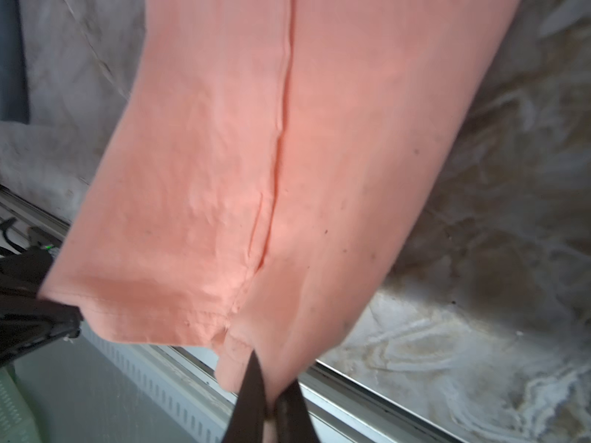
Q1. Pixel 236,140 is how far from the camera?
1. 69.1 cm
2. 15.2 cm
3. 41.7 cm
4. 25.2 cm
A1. 2

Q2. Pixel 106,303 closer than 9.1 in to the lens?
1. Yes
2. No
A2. 1

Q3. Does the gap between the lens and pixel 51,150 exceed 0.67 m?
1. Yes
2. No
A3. 2

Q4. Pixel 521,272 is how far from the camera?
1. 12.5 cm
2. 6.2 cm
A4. 1

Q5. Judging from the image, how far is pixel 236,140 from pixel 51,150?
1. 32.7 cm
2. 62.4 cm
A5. 1

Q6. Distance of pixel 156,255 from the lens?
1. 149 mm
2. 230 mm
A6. 1

